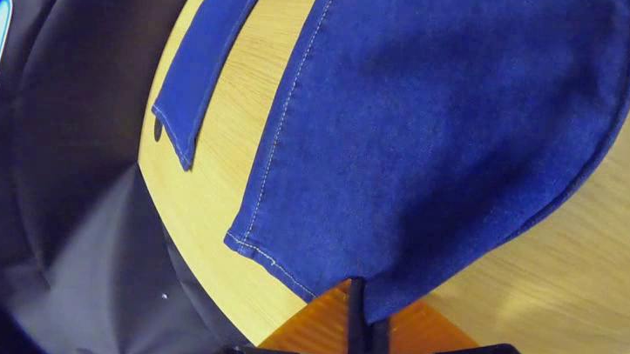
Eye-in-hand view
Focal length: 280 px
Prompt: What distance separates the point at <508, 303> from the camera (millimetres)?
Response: 84

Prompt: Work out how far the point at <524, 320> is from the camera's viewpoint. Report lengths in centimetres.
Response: 7.8

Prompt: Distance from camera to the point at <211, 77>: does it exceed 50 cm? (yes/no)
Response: no

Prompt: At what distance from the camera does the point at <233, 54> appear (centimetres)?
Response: 23.1

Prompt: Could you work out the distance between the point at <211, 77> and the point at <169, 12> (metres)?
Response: 0.330

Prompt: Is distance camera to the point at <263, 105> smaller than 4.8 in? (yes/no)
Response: no

